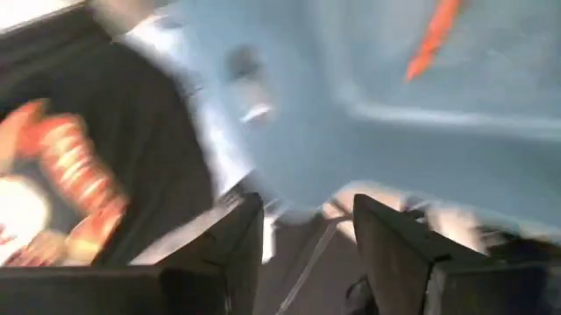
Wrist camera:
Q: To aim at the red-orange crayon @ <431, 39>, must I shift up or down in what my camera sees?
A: To point straight at the red-orange crayon @ <431, 39>, the robot's hand shifts in its camera picture up.
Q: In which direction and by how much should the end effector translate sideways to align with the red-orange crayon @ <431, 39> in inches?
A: The left/right displacement of the red-orange crayon @ <431, 39> relative to the tool tip is 3 inches right.
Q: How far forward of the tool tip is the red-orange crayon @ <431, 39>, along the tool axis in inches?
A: In the gripper's forward direction, the gap from the tips to the red-orange crayon @ <431, 39> measures 4 inches.
